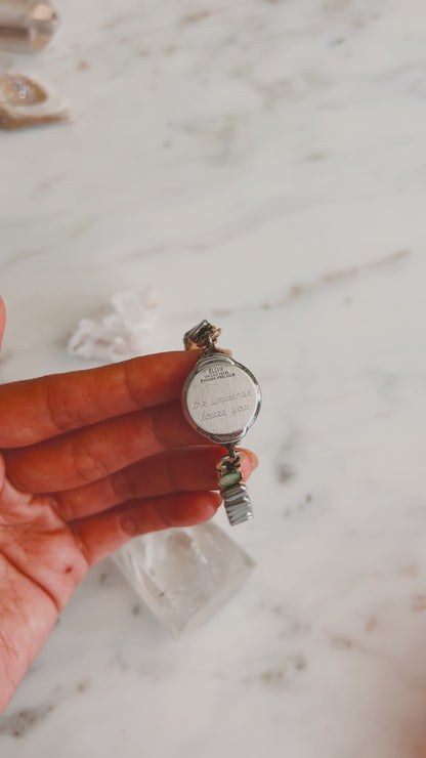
How far away from the viewer does the silver jewelry at (221, 412) sit (cm)? Leave out the unit.
Answer: 28.8
Give me the width of the silver jewelry at (221, 412), please. Measure in cm. Leave out the unit.
Answer: 2.1
Across, is the clear quartz crystal at (184, 573) bigger than 2 centimeters?
Answer: Yes
How far away from the viewer does the clear quartz crystal at (184, 573) sit (cm)? Leave out the unit.
Answer: 34.5
How much is the distance from the silver jewelry at (221, 412) to the clear quartz crystal at (184, 573) (cm)? Leave out the unit.
Answer: 8.1
